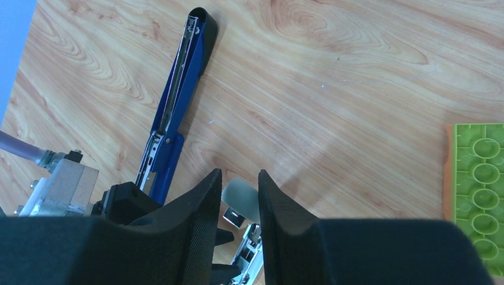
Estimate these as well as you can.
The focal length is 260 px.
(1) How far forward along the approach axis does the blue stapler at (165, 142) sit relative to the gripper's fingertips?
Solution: Approximately 103 millimeters.
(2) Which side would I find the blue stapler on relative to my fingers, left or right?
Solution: Easy: left.
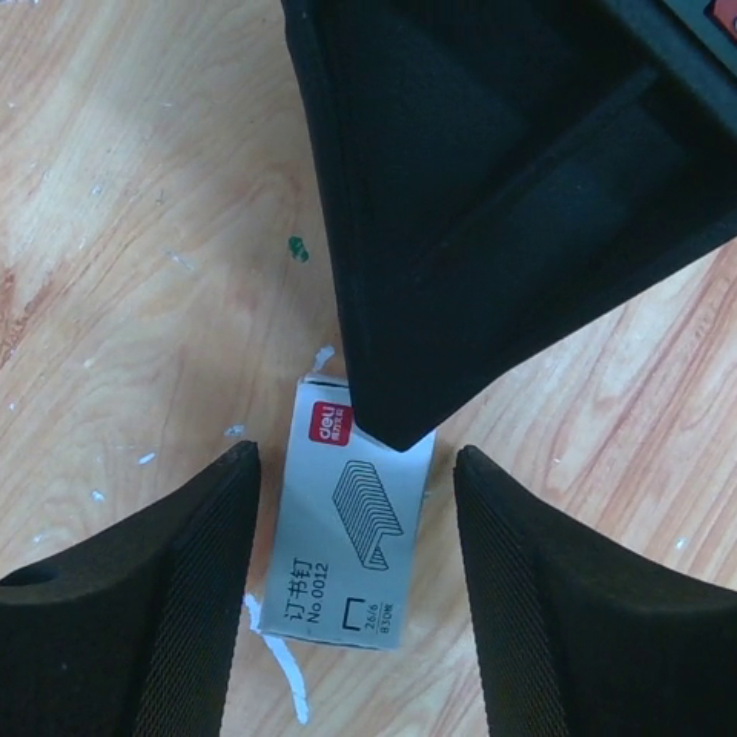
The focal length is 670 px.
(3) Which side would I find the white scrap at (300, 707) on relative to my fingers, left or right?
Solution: Easy: left.
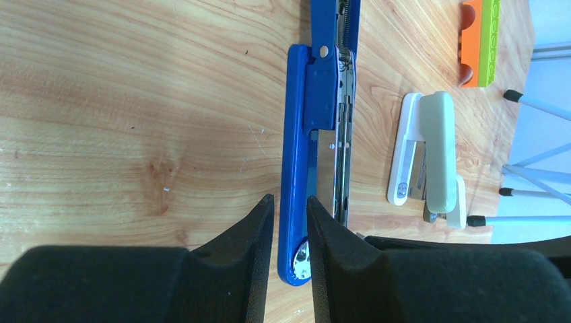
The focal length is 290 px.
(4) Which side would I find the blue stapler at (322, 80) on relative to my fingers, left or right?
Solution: Easy: right.
